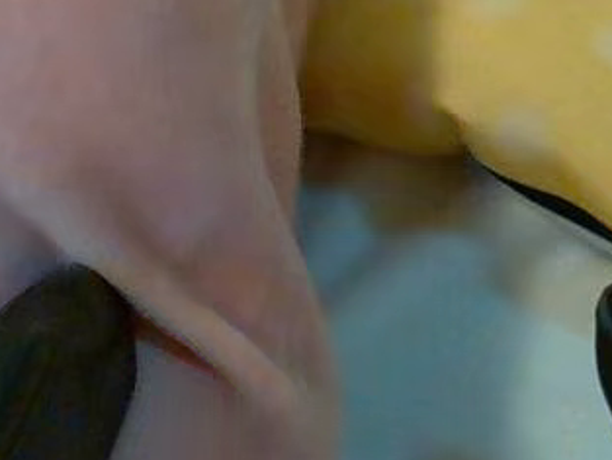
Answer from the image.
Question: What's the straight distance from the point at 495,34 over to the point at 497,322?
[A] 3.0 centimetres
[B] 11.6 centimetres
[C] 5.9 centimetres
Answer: C

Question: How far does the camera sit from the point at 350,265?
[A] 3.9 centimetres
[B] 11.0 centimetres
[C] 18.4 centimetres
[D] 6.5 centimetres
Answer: C

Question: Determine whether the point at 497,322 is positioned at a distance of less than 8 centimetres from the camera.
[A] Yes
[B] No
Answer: B

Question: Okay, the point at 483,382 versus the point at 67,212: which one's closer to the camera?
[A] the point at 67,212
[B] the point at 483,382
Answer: A

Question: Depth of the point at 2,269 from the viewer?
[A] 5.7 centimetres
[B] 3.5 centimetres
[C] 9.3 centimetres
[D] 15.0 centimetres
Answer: C

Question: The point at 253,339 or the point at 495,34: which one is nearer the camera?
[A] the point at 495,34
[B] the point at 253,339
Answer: B

